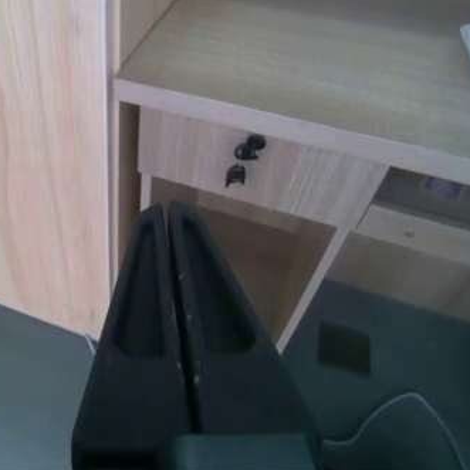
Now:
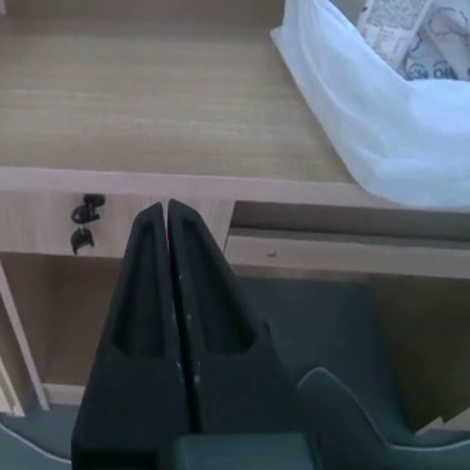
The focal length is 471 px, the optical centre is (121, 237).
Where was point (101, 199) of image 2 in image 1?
[262, 143]
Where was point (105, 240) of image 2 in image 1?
[255, 182]
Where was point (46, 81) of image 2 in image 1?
[233, 37]
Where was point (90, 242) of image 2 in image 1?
[241, 179]
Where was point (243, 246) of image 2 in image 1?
[382, 219]
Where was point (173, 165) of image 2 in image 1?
[340, 121]
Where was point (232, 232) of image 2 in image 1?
[374, 202]
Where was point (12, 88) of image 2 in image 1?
[203, 37]
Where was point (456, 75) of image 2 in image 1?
out of view
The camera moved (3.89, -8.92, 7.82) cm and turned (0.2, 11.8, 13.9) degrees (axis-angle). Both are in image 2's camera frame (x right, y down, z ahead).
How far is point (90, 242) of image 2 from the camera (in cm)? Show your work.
Match in image 1: (241, 179)
Lens distortion: small
With the camera's turn undone = (241, 179) rotated by (-0.2, -11.8, -13.9) degrees = (126, 167)
Disparity in y = 167 - 242 = -75 px
Pixels from centre = 167 - 237 = -70 px
Depth = (focal length × move down - pixels from centre × move ahead) / disparity = (471 × (-8.92) - (-70) × 7.82) / (-75) = (-4201.32 - (-547.4)) / (-75) = -3653.92 / (-75) = 48.7 cm
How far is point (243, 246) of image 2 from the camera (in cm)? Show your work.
Match in image 1: (382, 219)
Lens distortion: small
With the camera's turn undone = (382, 219) rotated by (-0.2, -11.8, -13.9) degrees = (257, 176)
Disparity in y = 176 - 246 = -70 px
Pixels from centre = 176 - 237 = -61 px
Depth = (focal length × move down - pixels from centre × move ahead) / disparity = (471 × (-8.92) - (-61) × 7.82) / (-70) = (-4201.32 - (-477.02)) / (-70) = -3724.3 / (-70) = 53.2 cm
